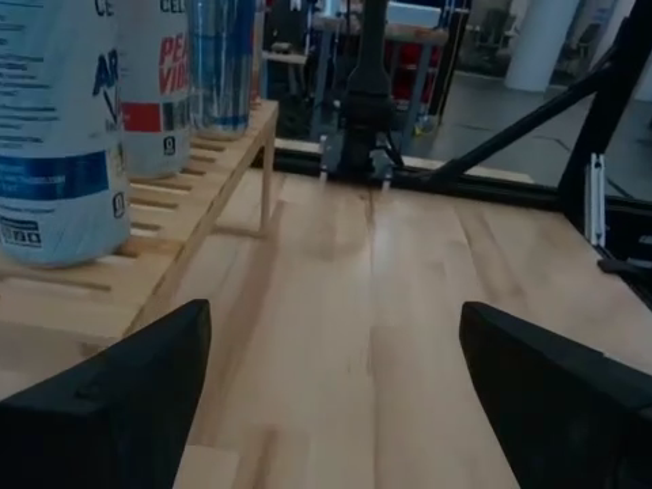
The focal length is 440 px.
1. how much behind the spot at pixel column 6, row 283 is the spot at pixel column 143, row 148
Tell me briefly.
Approximately 0.088 m.
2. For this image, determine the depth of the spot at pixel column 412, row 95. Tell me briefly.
Close to 3.386 m.
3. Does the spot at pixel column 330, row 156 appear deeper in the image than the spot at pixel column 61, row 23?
yes
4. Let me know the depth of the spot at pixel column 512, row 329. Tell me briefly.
Approximately 0.090 m.
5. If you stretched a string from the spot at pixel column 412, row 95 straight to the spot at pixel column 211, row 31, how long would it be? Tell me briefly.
3.311 m
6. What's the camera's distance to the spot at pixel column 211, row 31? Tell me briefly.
Approximately 0.310 m.
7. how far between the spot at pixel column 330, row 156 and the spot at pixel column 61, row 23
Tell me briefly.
~0.661 m
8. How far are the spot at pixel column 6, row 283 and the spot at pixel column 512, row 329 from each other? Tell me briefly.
Approximately 0.185 m.
